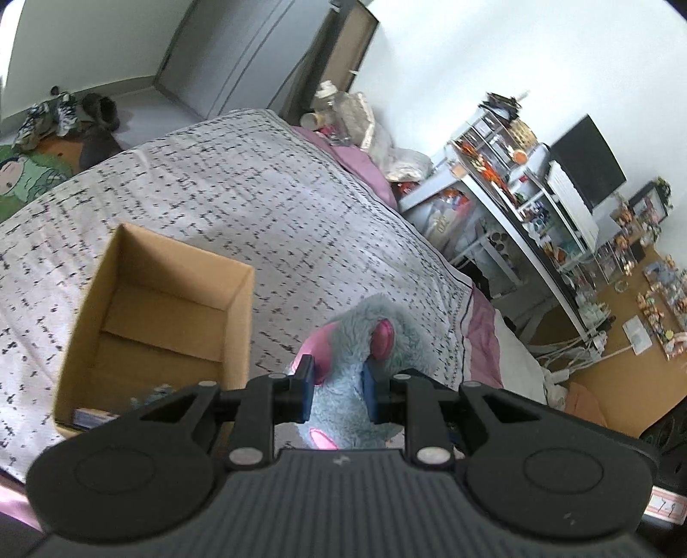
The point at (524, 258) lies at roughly 117.5 cm from the camera.
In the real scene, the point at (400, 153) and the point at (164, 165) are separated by 82.0 cm, point to point.
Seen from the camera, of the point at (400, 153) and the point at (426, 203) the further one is the point at (426, 203).
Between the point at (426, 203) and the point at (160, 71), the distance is 148.8 cm.
